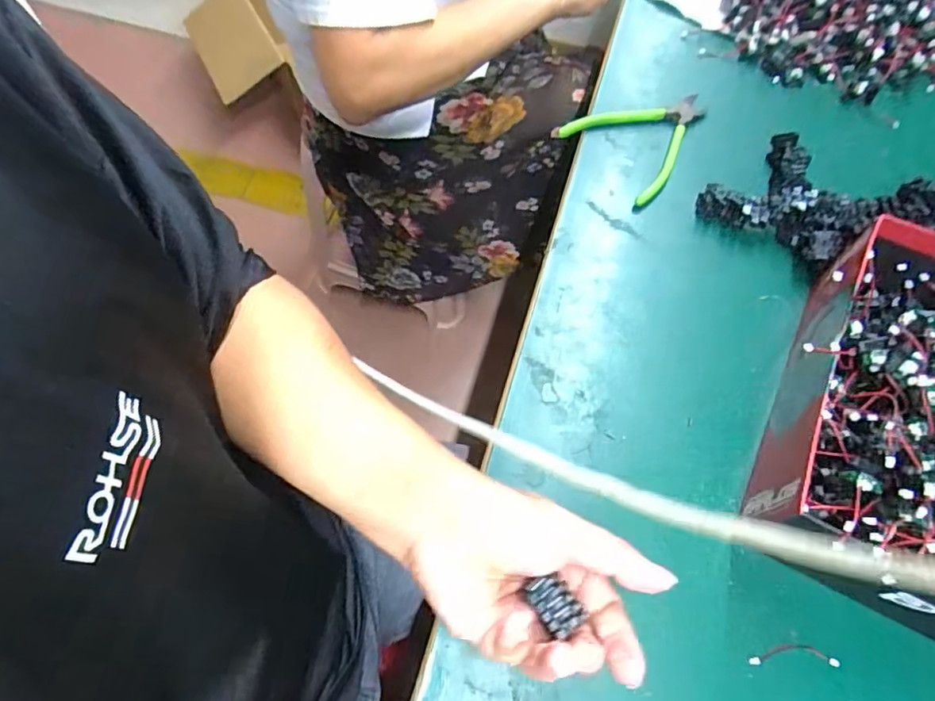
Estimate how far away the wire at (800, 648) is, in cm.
35.7
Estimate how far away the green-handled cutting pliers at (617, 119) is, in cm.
53.8
